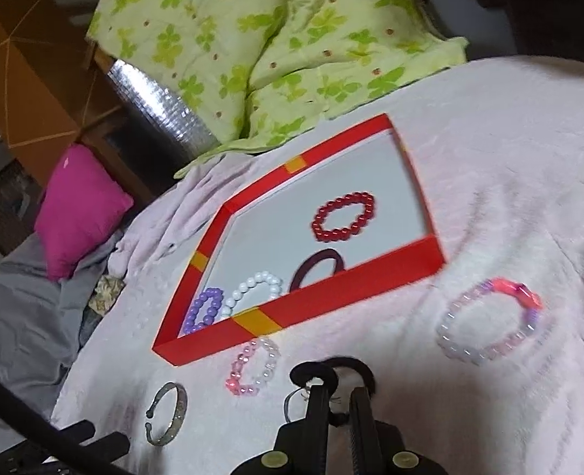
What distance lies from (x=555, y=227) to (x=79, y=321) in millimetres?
940

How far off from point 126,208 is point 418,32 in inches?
37.12

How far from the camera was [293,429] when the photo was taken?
0.277ft

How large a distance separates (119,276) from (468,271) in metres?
0.854

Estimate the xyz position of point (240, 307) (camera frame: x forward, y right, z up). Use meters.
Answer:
(0.289, -0.046, -0.061)

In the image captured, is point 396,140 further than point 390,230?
Yes

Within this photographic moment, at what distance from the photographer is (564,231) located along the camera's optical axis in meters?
0.152

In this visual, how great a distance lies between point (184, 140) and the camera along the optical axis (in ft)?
3.833

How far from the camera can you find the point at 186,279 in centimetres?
36.8

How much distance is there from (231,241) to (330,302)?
0.239m

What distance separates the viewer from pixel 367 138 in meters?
0.402

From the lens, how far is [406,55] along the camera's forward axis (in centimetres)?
69.0

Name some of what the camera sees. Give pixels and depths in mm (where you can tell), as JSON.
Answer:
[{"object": "green floral quilt", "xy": [243, 36], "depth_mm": 820}, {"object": "lilac bead bracelet", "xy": [491, 327]}, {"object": "purple bead bracelet", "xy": [204, 310]}, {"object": "white bead bracelet", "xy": [251, 291]}, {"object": "black hair tie", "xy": [332, 372]}, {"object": "magenta pillow", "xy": [78, 209], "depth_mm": 877}]

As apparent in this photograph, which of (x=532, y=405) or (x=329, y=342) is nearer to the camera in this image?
(x=532, y=405)

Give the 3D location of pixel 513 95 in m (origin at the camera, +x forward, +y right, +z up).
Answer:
(0.322, 0.263, 0.196)

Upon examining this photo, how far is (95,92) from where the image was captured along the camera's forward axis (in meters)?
1.023

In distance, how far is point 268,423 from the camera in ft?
0.589

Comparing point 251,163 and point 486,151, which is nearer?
point 486,151
